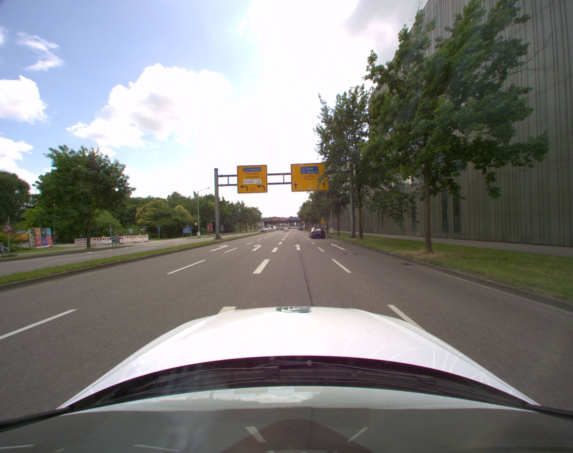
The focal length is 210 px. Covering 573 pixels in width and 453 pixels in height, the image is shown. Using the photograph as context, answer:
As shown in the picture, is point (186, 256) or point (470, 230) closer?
point (186, 256)

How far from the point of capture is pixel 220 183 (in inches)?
903

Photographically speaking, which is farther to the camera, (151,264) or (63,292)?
(151,264)

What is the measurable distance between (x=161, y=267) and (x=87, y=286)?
8.62 ft

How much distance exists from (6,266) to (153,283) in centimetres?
1176

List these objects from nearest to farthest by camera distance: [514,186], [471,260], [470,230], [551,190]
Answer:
[471,260] → [551,190] → [514,186] → [470,230]

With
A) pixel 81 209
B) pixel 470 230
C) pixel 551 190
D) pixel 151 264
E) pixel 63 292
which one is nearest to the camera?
pixel 63 292

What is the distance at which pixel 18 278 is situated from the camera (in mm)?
5763

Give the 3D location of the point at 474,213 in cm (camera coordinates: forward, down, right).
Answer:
(1542, -85, 1327)

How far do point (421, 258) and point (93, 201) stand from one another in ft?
89.5

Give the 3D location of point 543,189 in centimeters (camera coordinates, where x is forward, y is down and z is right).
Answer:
(1124, -186, 1326)

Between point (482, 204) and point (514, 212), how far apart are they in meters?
2.19

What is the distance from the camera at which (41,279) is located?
6.12 meters

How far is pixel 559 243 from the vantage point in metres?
10.5

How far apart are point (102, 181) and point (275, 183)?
16.4 meters

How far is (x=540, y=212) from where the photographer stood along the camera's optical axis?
37.2ft

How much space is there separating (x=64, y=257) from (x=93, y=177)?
9.39 meters

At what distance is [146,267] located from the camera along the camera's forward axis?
27.7 ft

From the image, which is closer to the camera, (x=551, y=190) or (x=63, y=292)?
(x=63, y=292)

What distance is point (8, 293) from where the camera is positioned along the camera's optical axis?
202 inches

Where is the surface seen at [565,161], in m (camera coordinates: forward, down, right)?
(10.25, -3.02, 13.14)

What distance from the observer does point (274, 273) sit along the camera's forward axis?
22.7ft

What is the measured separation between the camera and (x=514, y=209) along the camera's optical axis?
12.7 meters
